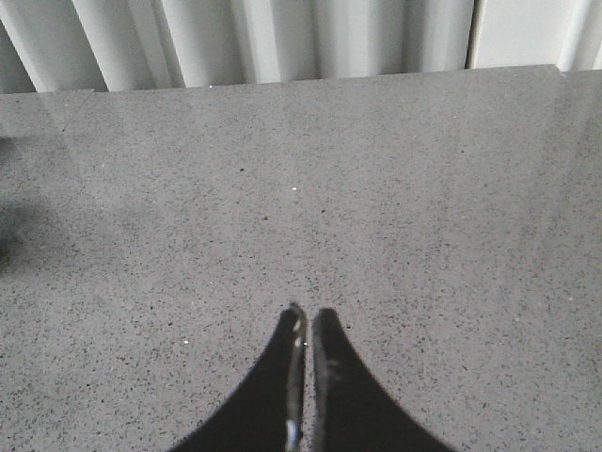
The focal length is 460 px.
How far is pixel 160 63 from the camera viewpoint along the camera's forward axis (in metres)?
0.712

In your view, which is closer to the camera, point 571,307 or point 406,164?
point 571,307

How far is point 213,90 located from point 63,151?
0.220 meters

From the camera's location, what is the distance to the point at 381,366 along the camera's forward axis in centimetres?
34.5

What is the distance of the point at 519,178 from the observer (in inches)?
19.05

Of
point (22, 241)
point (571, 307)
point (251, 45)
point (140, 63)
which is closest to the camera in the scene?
point (571, 307)

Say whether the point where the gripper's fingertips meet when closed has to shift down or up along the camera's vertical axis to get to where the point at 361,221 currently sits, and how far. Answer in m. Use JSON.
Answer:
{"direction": "up", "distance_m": 0.026}

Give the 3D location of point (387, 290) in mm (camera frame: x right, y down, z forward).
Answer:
(71, 64, 395)

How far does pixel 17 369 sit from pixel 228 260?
0.616 ft

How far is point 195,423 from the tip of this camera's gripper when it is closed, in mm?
251

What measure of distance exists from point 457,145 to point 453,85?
0.141 meters

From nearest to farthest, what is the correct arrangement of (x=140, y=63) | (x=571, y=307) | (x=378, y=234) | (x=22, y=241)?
(x=571, y=307), (x=378, y=234), (x=22, y=241), (x=140, y=63)

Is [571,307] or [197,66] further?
[197,66]

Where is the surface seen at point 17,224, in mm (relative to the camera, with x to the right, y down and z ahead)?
(-308, 9, 500)

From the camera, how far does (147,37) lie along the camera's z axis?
687 mm

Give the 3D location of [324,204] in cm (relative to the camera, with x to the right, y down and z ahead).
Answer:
(2.2, -1.2, 48.2)

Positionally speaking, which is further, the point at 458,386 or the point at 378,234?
the point at 378,234

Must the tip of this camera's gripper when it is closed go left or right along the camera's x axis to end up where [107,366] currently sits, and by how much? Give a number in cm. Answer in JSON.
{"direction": "left", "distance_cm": 15.5}

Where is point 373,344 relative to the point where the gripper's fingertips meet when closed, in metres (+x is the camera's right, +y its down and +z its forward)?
(0.054, 0.068, 0.242)

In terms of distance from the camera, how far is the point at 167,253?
0.450 m

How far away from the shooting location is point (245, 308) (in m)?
0.395

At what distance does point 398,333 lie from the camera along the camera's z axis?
363 millimetres

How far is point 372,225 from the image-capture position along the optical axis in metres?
0.454

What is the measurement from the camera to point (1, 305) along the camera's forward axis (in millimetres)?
419

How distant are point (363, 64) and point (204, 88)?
239 millimetres

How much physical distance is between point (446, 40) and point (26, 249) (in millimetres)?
577

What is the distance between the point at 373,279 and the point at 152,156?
0.328 metres
